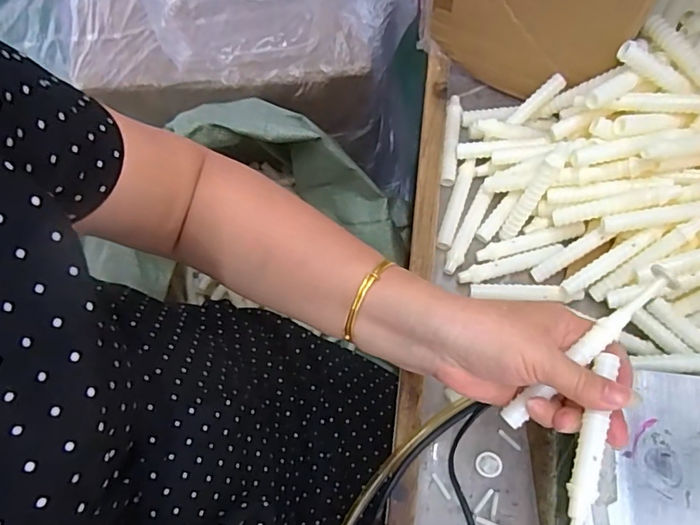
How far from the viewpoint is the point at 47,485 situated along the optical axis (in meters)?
0.177

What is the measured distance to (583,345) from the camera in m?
0.285

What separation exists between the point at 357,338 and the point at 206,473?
0.124 metres

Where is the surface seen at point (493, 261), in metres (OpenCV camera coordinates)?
(0.123, 0.000, 0.427)

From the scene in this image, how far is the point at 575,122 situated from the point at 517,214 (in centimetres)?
8.8

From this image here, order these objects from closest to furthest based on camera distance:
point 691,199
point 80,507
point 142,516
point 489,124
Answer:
point 80,507 → point 142,516 → point 691,199 → point 489,124

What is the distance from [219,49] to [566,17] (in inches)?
22.77

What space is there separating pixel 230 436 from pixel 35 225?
0.192 metres

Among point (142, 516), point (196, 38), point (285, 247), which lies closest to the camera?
point (142, 516)

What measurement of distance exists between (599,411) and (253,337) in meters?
0.310

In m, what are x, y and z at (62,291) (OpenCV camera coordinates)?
(-0.104, 0.012, 0.196)

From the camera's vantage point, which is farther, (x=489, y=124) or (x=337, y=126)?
(x=337, y=126)

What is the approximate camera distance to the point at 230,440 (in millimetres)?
334

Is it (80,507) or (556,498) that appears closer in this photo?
(80,507)

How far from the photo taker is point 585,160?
39.5 cm

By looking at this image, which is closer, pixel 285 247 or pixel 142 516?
pixel 142 516

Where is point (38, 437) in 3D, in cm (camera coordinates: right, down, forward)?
(-10.7, 6.1, 18.1)

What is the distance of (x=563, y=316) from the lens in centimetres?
29.1

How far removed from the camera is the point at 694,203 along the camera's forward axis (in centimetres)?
37.1

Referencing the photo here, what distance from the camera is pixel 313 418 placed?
1.491 ft

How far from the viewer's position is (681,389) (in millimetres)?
335

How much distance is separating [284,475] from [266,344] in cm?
12.7

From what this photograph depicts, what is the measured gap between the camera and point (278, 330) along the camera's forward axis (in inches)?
19.35
